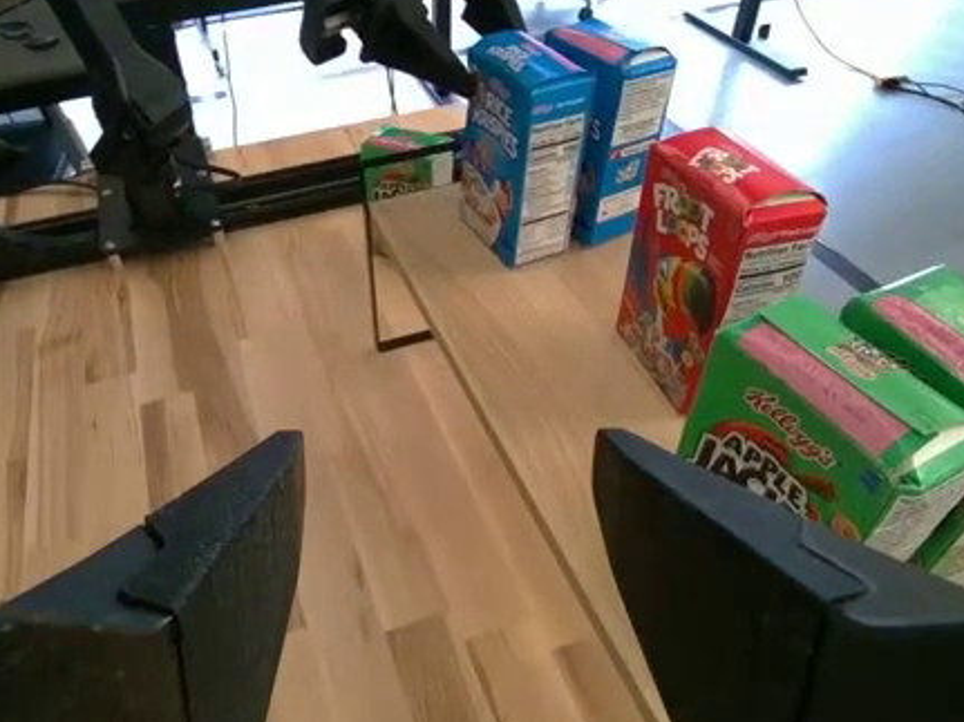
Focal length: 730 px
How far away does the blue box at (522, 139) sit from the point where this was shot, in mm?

407 millimeters

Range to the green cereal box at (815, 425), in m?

0.221 meters

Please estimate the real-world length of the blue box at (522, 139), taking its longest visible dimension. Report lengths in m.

0.134 meters

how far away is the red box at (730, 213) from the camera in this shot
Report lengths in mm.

302 millimeters

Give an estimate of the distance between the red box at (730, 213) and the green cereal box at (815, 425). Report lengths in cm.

11.4 centimeters

